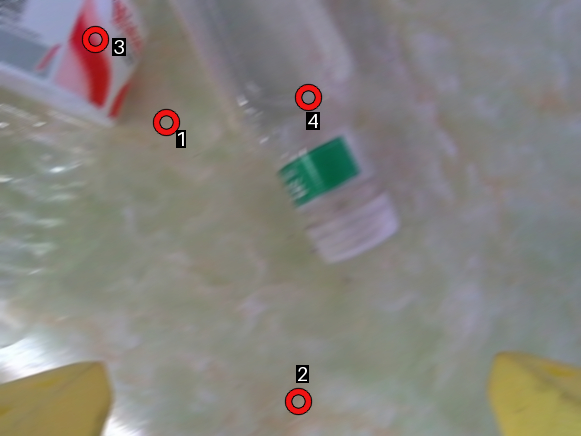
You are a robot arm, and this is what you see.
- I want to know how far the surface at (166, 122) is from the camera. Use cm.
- 20.4 centimetres
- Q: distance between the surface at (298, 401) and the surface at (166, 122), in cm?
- 16.7 centimetres
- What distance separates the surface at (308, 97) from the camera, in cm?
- 16.0 centimetres
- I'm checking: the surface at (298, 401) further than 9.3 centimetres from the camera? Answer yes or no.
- Yes
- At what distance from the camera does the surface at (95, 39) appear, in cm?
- 15.0 centimetres
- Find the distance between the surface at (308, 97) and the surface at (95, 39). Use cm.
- 8.6 centimetres
